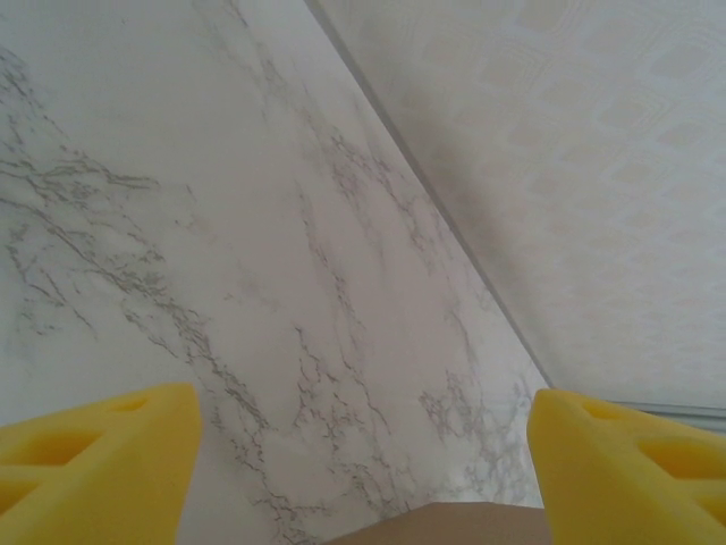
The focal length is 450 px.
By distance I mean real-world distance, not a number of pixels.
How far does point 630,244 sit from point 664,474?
44.7 cm

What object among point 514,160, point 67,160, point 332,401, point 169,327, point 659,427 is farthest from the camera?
point 514,160

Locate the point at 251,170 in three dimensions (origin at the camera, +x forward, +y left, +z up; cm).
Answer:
(23.0, 5.7, 5.2)

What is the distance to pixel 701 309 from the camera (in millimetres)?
497

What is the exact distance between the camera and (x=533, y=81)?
32.4 cm

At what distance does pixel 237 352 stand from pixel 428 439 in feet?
0.70

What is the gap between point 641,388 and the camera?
72.2cm

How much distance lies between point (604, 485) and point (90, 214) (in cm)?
17.6

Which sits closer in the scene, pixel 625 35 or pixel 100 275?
pixel 100 275

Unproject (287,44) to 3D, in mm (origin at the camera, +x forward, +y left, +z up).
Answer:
(262, 44, 134)

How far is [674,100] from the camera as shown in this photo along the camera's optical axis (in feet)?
1.01

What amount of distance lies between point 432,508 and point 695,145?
1.112ft

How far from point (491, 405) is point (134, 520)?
470mm

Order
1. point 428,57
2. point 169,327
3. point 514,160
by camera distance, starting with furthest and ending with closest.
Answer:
point 514,160 > point 428,57 > point 169,327

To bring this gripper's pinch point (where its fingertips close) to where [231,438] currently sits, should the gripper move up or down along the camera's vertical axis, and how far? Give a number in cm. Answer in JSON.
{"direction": "down", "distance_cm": 4.8}

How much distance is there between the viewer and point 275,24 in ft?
0.83

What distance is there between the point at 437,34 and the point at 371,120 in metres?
0.07

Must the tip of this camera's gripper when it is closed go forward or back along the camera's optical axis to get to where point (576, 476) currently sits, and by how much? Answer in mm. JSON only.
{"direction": "back", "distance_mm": 20}

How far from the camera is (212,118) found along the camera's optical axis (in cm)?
21.3

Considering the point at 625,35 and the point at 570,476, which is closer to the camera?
the point at 570,476

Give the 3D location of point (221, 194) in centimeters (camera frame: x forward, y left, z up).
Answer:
(21.3, 6.7, 3.6)

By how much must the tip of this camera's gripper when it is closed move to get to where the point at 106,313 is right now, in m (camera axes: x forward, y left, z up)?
(0.069, 0.096, 0.014)

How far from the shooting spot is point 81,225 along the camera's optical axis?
0.16m

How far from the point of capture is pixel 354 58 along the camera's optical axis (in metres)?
0.33

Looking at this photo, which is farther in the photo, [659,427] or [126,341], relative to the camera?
[126,341]

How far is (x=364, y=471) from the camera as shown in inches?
11.33

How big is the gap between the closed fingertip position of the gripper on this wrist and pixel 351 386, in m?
0.19
